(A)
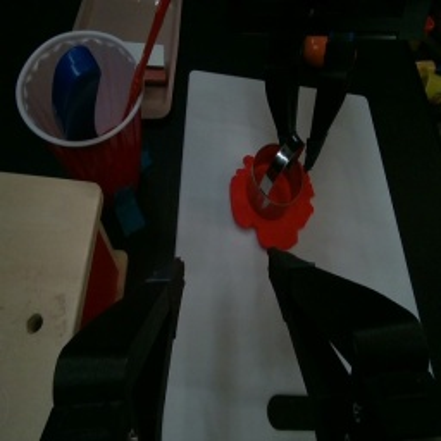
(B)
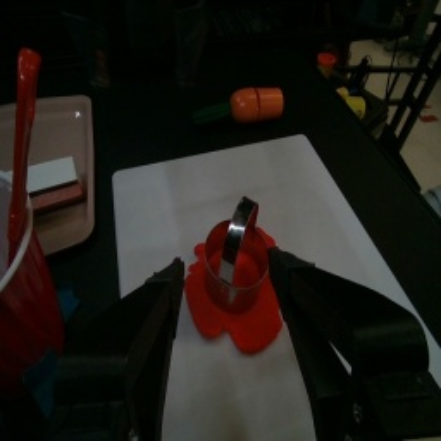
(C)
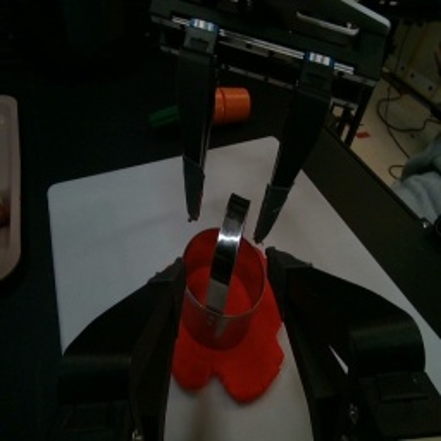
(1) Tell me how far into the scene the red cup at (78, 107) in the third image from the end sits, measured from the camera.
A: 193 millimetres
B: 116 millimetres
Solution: A
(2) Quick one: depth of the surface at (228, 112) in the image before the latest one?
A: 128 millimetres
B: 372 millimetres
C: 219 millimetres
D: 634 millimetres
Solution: B
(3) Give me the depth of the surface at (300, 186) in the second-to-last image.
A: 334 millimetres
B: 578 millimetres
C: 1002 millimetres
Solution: A
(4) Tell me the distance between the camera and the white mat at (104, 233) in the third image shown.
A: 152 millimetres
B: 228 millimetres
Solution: B
